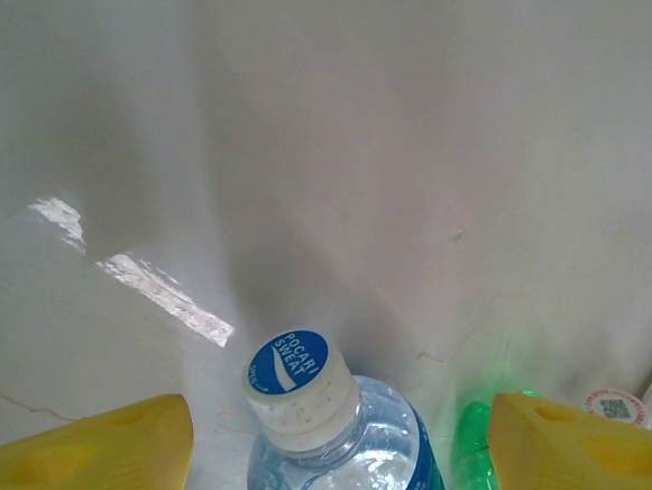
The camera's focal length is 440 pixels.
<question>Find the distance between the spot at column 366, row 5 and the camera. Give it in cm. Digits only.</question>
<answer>12</answer>
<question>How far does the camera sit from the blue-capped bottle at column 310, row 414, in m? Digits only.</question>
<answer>0.12</answer>
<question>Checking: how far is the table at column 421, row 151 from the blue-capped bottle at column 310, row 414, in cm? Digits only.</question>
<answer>9</answer>
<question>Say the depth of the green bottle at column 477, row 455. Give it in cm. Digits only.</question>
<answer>19</answer>
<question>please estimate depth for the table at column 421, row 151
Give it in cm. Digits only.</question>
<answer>15</answer>
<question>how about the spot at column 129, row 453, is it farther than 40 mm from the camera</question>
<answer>yes</answer>
